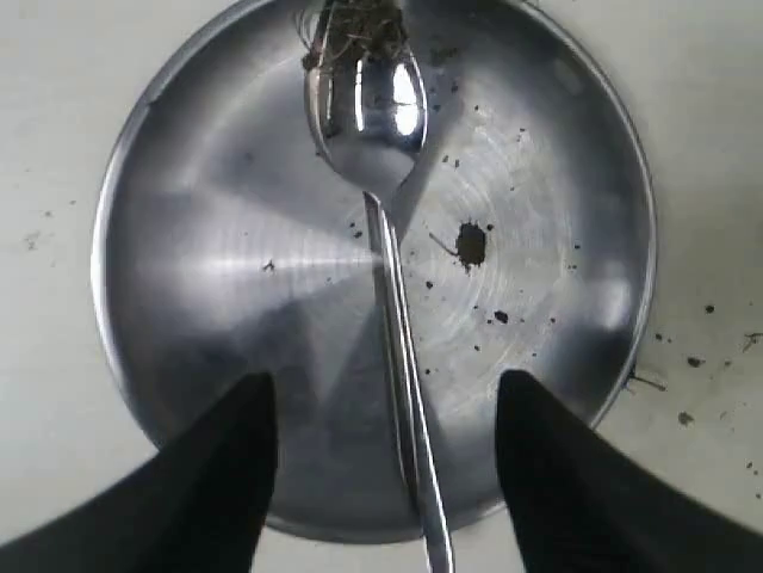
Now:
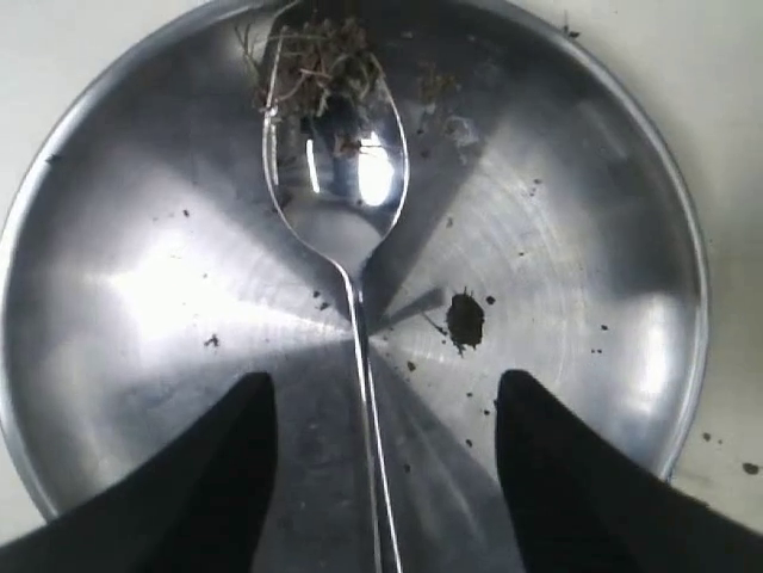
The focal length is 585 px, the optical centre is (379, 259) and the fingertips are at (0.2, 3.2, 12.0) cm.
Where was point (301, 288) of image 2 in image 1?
[340, 218]
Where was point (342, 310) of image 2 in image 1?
[373, 236]
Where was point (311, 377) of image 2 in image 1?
[349, 297]
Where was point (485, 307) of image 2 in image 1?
[486, 233]
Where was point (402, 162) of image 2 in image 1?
[422, 114]
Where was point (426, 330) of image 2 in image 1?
[440, 253]
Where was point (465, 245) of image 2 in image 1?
[469, 181]
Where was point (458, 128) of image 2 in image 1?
[461, 86]
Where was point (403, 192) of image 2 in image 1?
[423, 138]
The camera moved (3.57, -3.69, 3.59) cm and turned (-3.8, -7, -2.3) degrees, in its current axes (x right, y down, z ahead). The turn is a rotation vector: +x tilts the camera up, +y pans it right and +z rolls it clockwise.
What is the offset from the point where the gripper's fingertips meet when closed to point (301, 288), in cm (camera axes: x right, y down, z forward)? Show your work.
Same point in image 1: (340, 218)
Lens distortion: small
With the camera's turn undone = (340, 218) rotated by (3.8, 7, 2.3) degrees = (414, 179)
Parallax in x = 414 − 301 = 113 px
Pixels from centre = 414 − 379 = 35 px
Depth = (focal length × move right − pixels from centre × move ahead) ÷ parallax = (585 × 3.57 − 35 × 3.59) ÷ 113 = (2088.45 − 125.65) ÷ 113 = 1962.8 ÷ 113 = 17.4 cm
Right of the camera = (x − centre x) × depth ÷ focal length = (301 − 379) × 17.4 ÷ 585 = -2.3 cm
Down from the camera = (y − centre y) × depth ÷ focal length = (288 − 259) × 17.4 ÷ 585 = 0.9 cm
From the fingertips = (right, down, depth) − fingertips = (-2.3, 0.9, 17.4) − (0.2, 3.2, 12.0) = (-2.5, -2.3, 5.4) cm
Would closing now pinch that exact spot? no
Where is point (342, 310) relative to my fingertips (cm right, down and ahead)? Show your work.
Same point in image 1: (373, 236)
Lens distortion: small
With the camera's turn undone = (373, 236) rotated by (3.8, 7, 2.3) degrees = (447, 198)
Parallax in y = 198 − 310 = -112 px
Pixels from centre = 198 − 259 = -61 px
Depth = (focal length × move down − pixels from centre × move ahead) ÷ parallax = (585 × (-3.69) − (-61) × 3.59) ÷ (-112) = (-2158.65 − (-218.99)) ÷ (-112) = -1939.66 ÷ (-112) = 17.3 cm
Right of the camera = (x − centre x) × depth ÷ focal length = (342 − 379) × 17.3 ÷ 585 = -1.1 cm
Down from the camera = (y − centre y) × depth ÷ focal length = (310 − 259) × 17.3 ÷ 585 = 1.5 cm
From the fingertips = (right, down, depth) − fingertips = (-1.1, 1.5, 17.3) − (0.2, 3.2, 12.0) = (-1.3, -1.7, 5.3) cm
Would closing now pinch that exact spot? no
